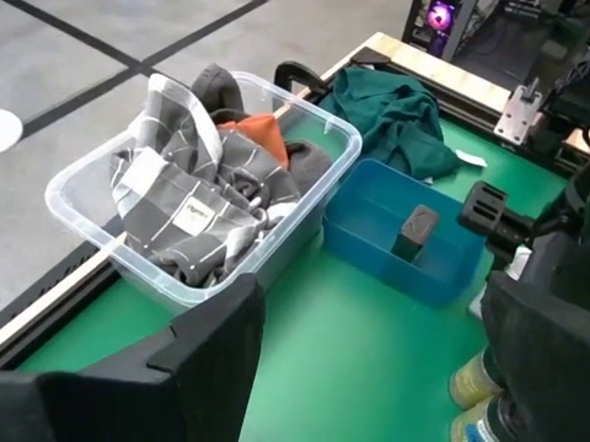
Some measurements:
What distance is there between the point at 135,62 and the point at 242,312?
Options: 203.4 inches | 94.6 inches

94.6 inches

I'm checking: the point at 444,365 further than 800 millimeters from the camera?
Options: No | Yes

No

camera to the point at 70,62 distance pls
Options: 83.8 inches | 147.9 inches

83.8 inches

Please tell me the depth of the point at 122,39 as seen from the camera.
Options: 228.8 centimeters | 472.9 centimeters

228.8 centimeters

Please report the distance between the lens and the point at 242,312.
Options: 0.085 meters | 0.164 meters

0.085 meters

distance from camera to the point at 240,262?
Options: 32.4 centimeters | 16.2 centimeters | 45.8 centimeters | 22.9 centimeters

32.4 centimeters

